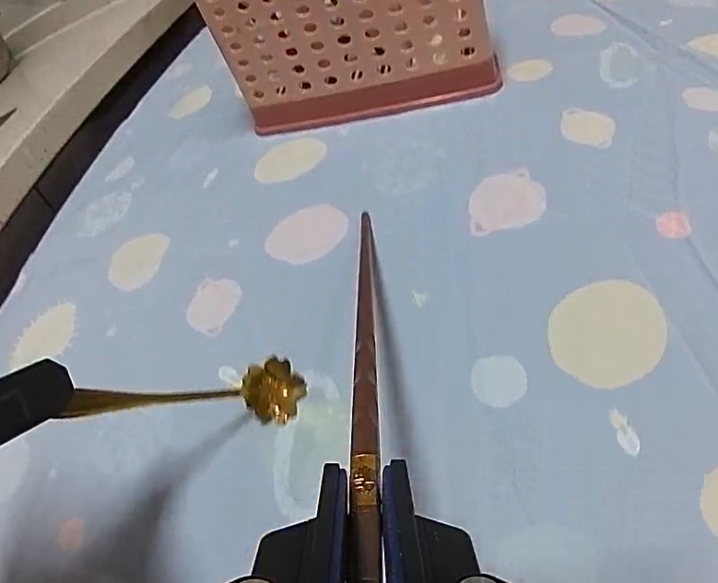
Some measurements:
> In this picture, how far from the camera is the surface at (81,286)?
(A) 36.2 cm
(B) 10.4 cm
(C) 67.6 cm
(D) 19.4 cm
A
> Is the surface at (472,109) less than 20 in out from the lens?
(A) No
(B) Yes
B
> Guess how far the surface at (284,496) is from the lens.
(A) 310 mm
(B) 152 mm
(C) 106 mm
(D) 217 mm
D
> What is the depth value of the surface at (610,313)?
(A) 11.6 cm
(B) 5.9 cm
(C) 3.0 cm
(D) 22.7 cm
D
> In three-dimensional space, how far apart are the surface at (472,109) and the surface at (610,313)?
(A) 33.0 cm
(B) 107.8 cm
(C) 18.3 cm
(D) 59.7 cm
C
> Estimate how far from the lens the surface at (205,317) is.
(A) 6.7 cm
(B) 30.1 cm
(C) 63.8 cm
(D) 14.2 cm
B
